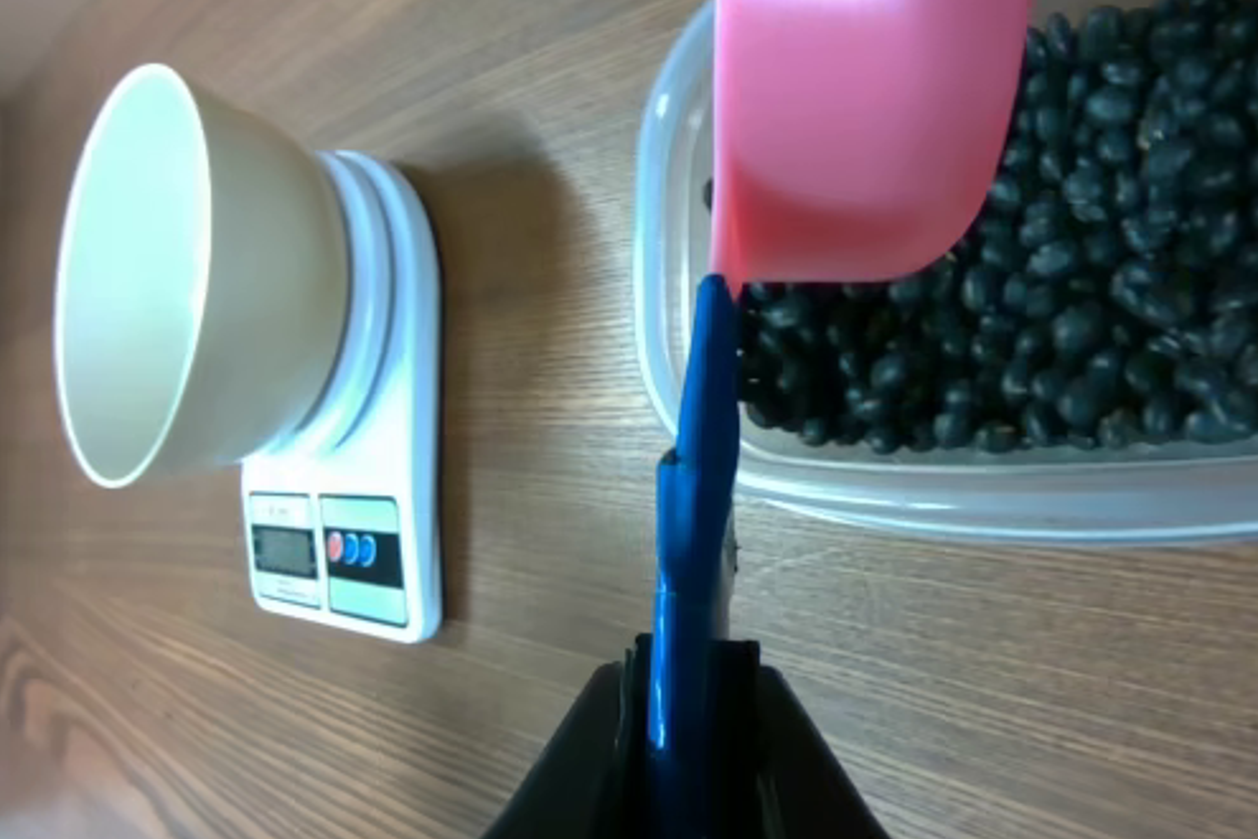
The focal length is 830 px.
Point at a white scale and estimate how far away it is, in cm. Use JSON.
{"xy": [341, 540], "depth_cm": 36.8}
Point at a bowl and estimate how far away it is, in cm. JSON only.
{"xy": [219, 291], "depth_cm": 27.6}
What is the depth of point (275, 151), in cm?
31.0
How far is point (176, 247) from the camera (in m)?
0.399
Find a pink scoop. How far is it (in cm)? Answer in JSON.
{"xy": [867, 57], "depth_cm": 10.1}
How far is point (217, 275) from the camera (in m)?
0.275
